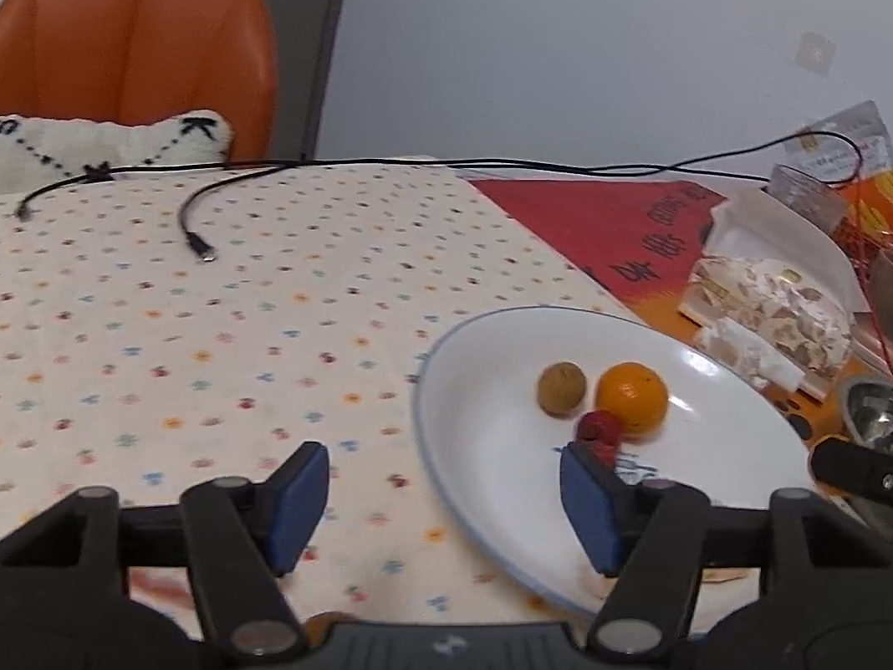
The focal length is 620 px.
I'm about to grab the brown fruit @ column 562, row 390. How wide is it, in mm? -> My estimate is 25mm.
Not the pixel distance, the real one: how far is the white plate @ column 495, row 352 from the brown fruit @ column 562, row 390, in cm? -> Somewhere around 3.9cm.
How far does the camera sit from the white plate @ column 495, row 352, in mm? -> It's roughly 313mm from the lens.
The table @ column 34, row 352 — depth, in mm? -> About 265mm from the camera.
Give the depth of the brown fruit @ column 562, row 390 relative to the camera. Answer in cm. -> Estimated at 30.3cm.
